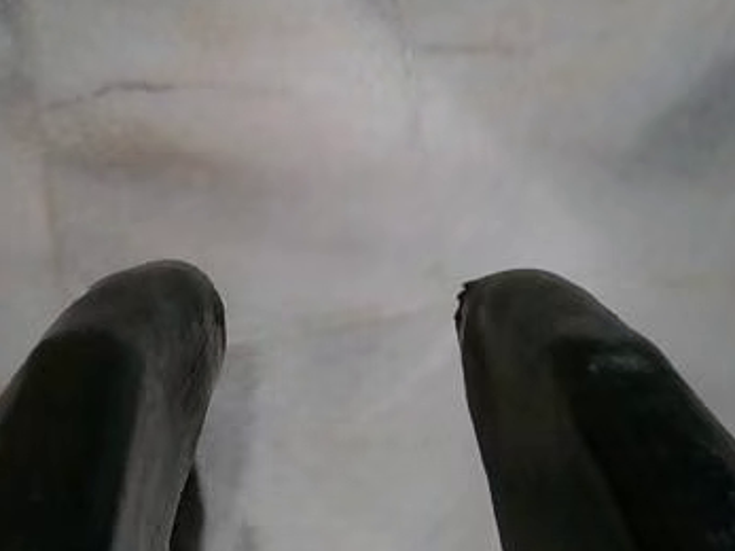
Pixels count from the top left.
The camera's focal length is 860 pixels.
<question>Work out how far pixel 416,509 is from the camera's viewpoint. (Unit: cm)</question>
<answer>approximately 63.2 cm</answer>
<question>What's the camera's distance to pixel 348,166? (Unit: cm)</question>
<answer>approximately 63.0 cm</answer>
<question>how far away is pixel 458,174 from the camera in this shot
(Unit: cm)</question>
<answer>approximately 63.2 cm</answer>
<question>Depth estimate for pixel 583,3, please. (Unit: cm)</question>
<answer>approximately 63.7 cm</answer>
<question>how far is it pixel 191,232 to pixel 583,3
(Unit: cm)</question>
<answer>approximately 33.3 cm</answer>
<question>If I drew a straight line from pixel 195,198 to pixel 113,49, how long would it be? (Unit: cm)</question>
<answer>approximately 12.9 cm</answer>
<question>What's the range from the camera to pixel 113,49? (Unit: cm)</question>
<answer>approximately 62.3 cm</answer>
